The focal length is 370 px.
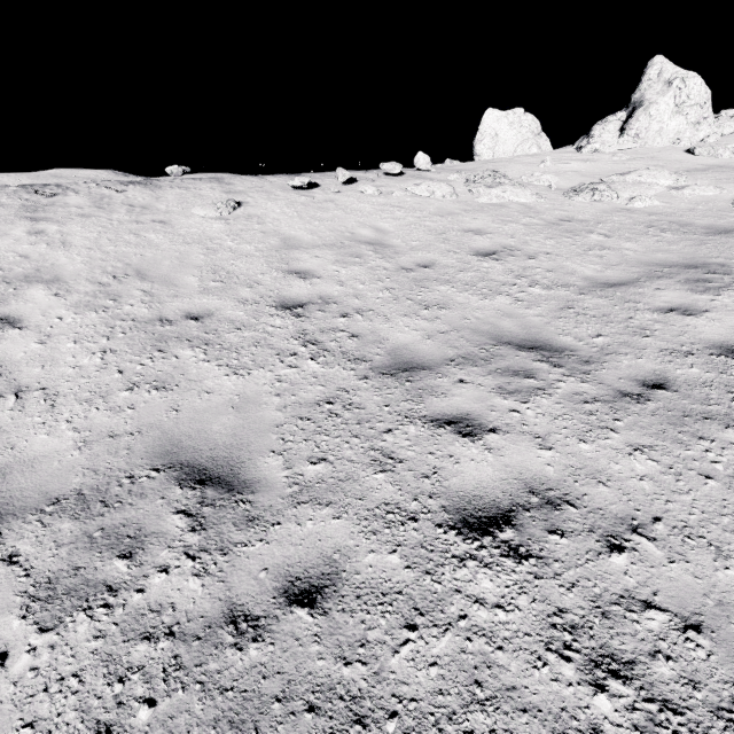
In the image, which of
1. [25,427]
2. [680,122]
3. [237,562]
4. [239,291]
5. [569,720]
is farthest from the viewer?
[680,122]

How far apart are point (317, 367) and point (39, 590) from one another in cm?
305

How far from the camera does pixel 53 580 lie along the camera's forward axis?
7.91 feet

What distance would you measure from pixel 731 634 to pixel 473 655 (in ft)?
4.85

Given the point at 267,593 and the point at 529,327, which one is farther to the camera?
the point at 529,327

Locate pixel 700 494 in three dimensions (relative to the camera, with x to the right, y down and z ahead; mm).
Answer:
(2587, 993, 2850)

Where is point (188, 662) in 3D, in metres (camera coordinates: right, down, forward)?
(-0.99, 1.64, 2.04)

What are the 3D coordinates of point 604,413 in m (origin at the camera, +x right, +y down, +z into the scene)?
(2.38, 0.47, 3.68)

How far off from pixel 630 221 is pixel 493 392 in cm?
732

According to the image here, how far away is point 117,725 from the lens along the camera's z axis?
5.96 ft

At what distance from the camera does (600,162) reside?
12016mm

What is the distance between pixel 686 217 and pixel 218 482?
1125 cm

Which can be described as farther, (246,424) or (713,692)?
(246,424)

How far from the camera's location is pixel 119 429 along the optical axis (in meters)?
3.66

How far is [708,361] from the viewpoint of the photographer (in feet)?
14.1

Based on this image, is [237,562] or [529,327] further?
[529,327]

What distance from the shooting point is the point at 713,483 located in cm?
293

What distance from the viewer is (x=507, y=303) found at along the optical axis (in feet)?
19.7

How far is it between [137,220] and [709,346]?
33.6ft

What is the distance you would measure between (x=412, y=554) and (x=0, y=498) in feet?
10.9

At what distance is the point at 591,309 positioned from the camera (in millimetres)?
5590

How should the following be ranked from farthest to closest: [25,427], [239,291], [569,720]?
1. [239,291]
2. [25,427]
3. [569,720]

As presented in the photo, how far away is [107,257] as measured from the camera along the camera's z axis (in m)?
6.46
